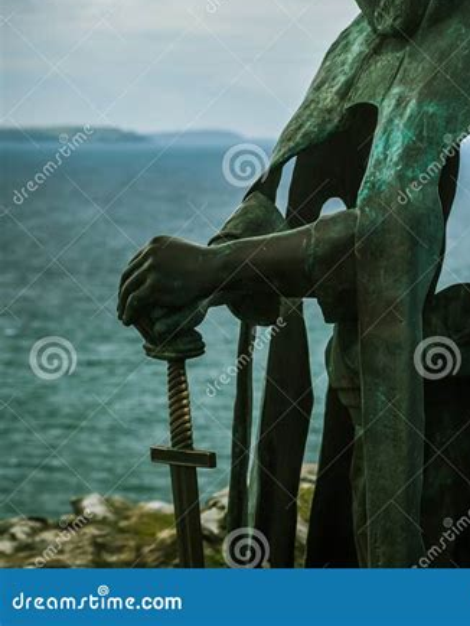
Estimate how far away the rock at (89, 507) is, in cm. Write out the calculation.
Opposite edges: (74, 512), (106, 501)
Actual span ≈ 21.3 cm
Apparent span = √((106 - 74)² + (512 - 501)²) = 34 px
Focal length ≈ 2540 px
Depth = focal length · actual span / apparent span = 2540 · 21.3 / 34 = 1591.2 cm
